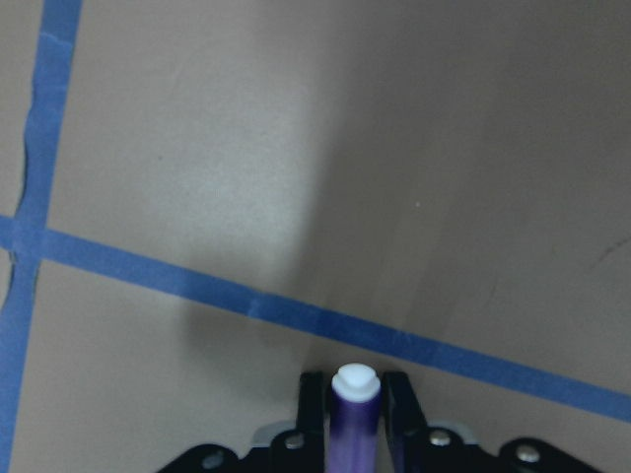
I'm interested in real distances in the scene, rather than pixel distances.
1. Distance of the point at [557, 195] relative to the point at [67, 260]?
approx. 150 mm
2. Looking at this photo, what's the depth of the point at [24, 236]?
approx. 139 mm
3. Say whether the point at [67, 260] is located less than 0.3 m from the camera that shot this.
yes
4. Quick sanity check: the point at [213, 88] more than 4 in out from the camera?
yes
